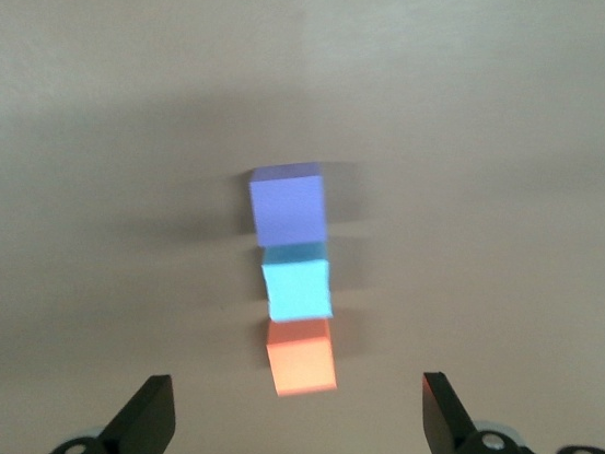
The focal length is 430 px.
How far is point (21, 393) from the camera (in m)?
0.503
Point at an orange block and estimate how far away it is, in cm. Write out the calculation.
Location: (300, 354)
Opposite edges: (269, 359), (331, 351)
Apparent span = sqrt((331 - 269)^2 + (359 - 351)^2) = 63 px
Real span: about 6.3 cm
Distance from the camera = focal length * real span / apparent span = 430 * 6.3 / 63 = 43.0 cm
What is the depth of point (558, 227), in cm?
45.5
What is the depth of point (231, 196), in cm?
42.5
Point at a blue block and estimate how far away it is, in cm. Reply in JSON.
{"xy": [288, 190], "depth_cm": 36.1}
